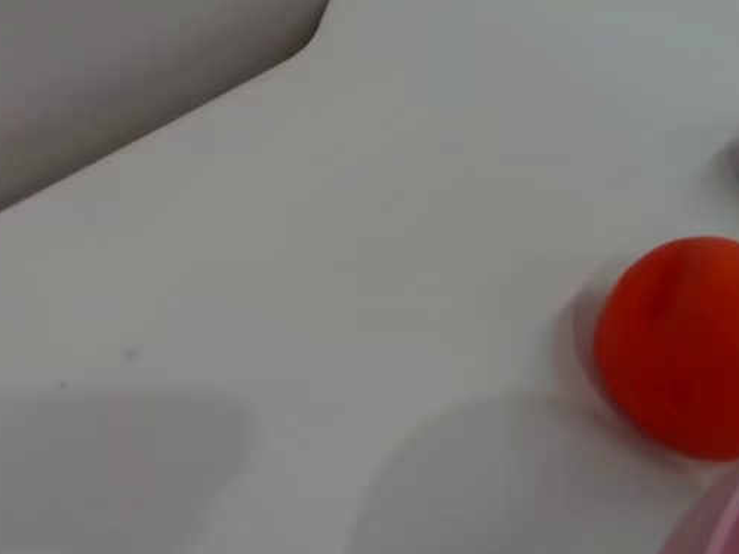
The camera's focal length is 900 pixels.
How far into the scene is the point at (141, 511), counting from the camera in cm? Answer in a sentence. The camera is 30.1 cm from the point at (141, 511).
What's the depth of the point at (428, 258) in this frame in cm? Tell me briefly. Roughly 37.1 cm from the viewpoint.
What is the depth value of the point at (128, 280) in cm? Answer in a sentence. I'd estimate 34.5 cm.
